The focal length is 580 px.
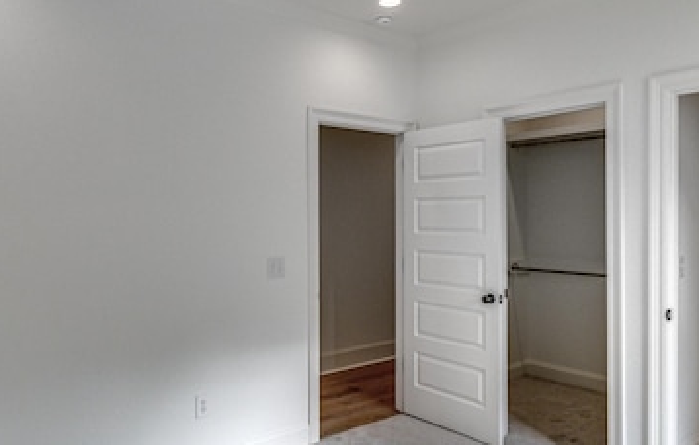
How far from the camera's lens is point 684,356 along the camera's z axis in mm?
3282

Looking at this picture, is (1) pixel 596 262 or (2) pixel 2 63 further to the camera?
(1) pixel 596 262

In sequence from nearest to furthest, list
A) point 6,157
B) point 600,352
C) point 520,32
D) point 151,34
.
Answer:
1. point 6,157
2. point 151,34
3. point 520,32
4. point 600,352

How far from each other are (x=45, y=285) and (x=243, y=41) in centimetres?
167

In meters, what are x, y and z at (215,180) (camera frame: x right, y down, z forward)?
(-0.74, -0.22, 3.15)

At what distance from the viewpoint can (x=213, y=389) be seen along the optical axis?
3114 millimetres

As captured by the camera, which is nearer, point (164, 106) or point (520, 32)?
point (164, 106)

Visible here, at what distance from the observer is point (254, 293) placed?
3.30 metres

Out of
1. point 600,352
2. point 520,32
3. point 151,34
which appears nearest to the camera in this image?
point 151,34

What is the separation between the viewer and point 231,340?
3.20m

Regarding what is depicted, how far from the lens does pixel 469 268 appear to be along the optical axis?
12.0 ft

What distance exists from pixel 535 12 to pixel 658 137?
1.06 m

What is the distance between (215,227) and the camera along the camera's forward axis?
3144 mm

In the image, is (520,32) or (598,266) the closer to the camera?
(520,32)

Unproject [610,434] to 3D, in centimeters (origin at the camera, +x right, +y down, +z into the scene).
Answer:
(140, 115, 312)

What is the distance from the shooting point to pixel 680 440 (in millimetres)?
3229

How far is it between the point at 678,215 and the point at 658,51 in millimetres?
858

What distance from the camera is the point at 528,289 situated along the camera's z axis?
5.31m

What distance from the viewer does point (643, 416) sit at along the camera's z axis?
301 cm

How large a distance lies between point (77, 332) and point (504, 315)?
7.84 feet

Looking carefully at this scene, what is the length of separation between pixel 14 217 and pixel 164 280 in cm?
76

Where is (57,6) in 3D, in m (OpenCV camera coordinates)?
(-1.34, -0.99, 2.66)

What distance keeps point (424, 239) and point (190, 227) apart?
63.7 inches
